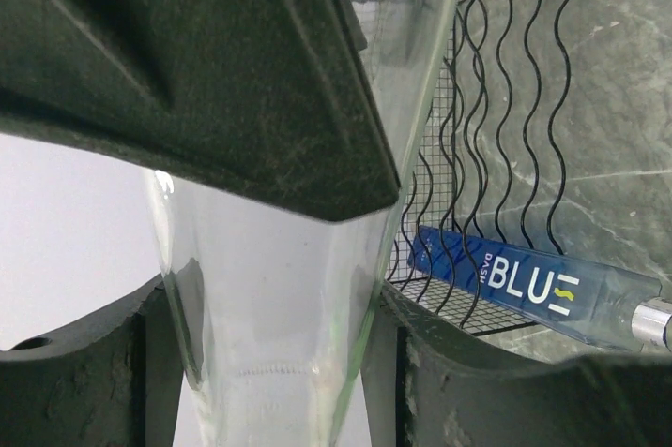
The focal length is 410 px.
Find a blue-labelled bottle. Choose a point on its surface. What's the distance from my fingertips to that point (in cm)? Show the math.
Where the fingertips would meet: at (278, 272), depth ≈ 14.9 cm
Blue-labelled bottle: at (593, 301), depth ≈ 29.2 cm
Ahead = object depth − fingertip depth = 29.2 − 14.9 = 14.3 cm
Right of the fingertips ≈ 22.4 cm
Down from the fingertips ≈ 3.9 cm
Straight-line distance = √(ahead² + right² + down²) = √(14.3² + 22.4² + 3.9²) = 26.9 cm
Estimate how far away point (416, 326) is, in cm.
9.0
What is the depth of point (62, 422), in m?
0.062
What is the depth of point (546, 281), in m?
0.334
